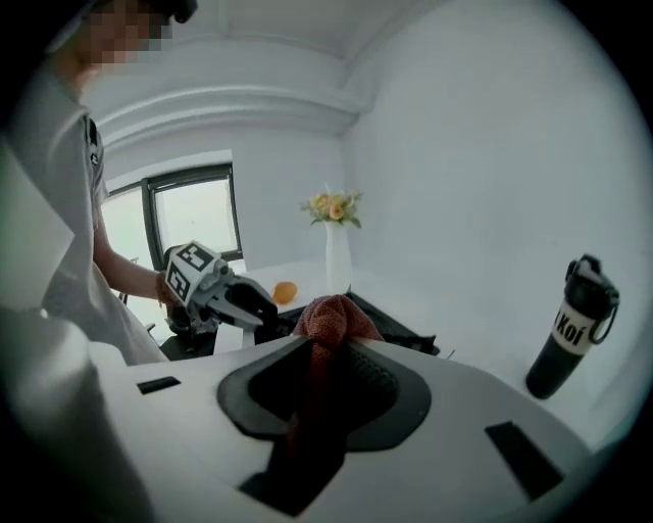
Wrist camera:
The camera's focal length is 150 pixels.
Q1. Which object has the greater depth, the cloth seen at <330, 317> or pixel <337, 133>?
A1. pixel <337, 133>

Q2. Which object has the greater depth, pixel <445, 331> or pixel <389, 130>?
A2. pixel <389, 130>

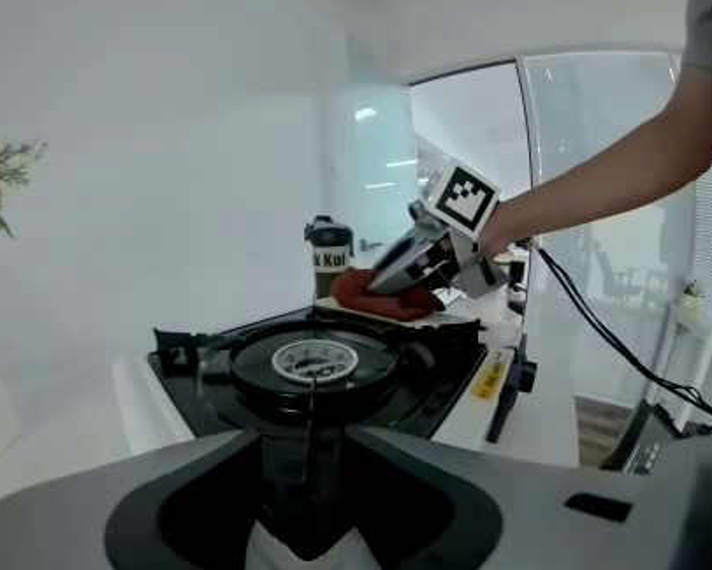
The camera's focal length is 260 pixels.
Q3. Which object has the greater depth, pixel <449, 278> or the round burner seen at <315, 363>?
A3. pixel <449, 278>

Q4. Which object has the greater depth, pixel <373, 83> or pixel <164, 236>?
A4. pixel <373, 83>

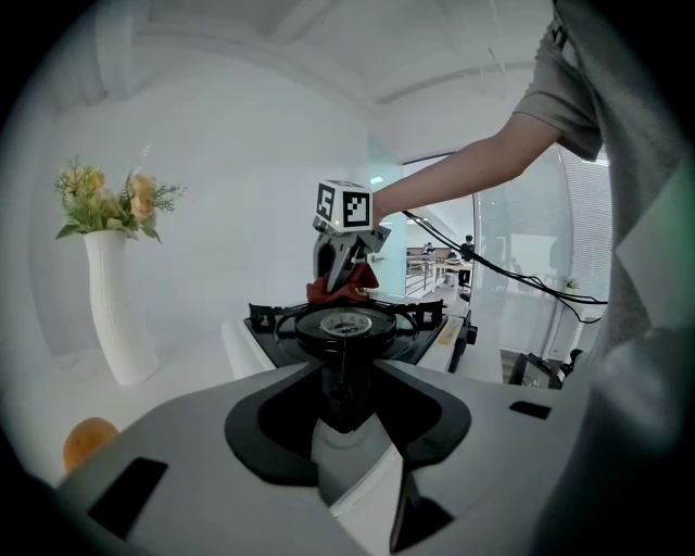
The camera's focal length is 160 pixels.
Q5. Which object has the greater depth, pixel <463, 213> or the cloth seen at <343, 291>?
A5. pixel <463, 213>

Q6. Which object has the greater depth, pixel <401, 351> or pixel <330, 222>?
A6. pixel <330, 222>

